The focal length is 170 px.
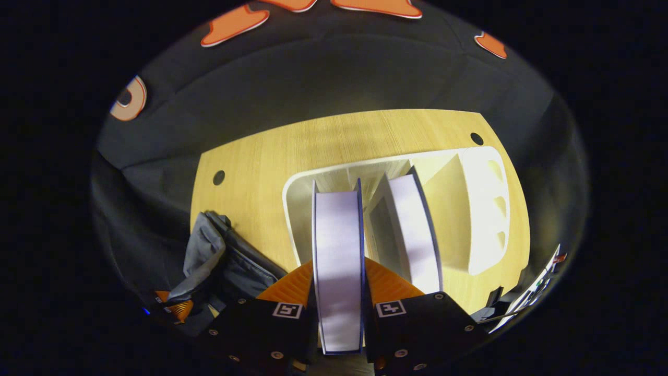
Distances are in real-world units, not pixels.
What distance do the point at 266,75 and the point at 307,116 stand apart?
20.1cm

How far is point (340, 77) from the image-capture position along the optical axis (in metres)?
0.269

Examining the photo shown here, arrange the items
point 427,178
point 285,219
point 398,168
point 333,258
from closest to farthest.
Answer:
point 333,258 < point 398,168 < point 427,178 < point 285,219

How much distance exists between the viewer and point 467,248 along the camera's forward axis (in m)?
0.197

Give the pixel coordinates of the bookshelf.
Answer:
(485,209)

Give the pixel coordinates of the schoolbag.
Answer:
(219, 261)

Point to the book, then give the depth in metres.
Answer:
(338, 240), 0.118 metres

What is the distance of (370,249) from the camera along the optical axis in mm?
323

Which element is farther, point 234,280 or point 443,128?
point 443,128

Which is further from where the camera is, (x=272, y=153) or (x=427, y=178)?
(x=272, y=153)

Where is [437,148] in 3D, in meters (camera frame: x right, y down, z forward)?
(0.287, -0.140, 0.386)

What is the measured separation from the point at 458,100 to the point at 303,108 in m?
0.472

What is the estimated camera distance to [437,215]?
0.312 m

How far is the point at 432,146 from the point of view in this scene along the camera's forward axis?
1.274ft

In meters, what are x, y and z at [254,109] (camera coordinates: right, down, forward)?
(-0.206, -0.239, 0.339)

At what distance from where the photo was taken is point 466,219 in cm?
20.6

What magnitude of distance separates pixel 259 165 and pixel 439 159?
1.433 ft

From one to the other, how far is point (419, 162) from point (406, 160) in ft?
0.090

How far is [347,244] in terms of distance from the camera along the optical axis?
11.6 centimetres

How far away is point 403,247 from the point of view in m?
0.137
